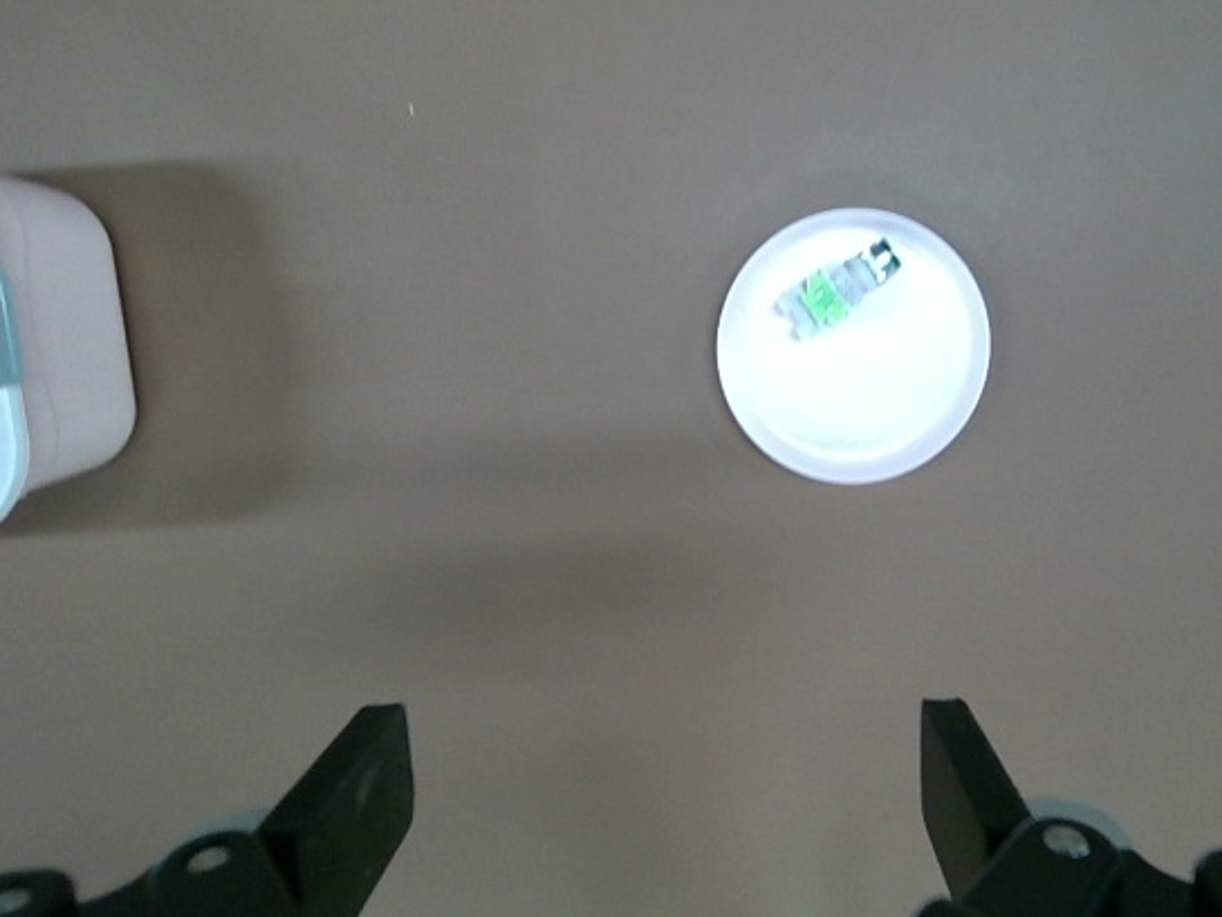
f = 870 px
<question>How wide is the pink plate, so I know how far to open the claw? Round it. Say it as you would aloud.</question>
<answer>Seven inches.</answer>
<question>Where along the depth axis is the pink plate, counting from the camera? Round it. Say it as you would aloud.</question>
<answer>Twenty-four inches.</answer>
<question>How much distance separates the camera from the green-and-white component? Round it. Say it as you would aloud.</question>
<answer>Twenty-two inches.</answer>
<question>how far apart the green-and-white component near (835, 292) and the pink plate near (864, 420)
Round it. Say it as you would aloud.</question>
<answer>Four inches.</answer>
